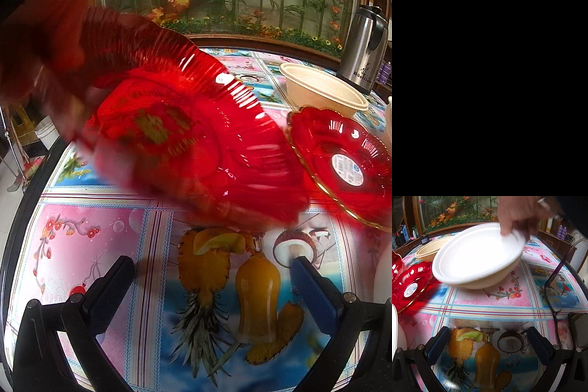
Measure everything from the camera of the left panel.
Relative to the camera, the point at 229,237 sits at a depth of 12.1 centimetres.
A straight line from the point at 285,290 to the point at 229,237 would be 5.2 centimetres long.
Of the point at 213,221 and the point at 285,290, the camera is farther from the point at 213,221.
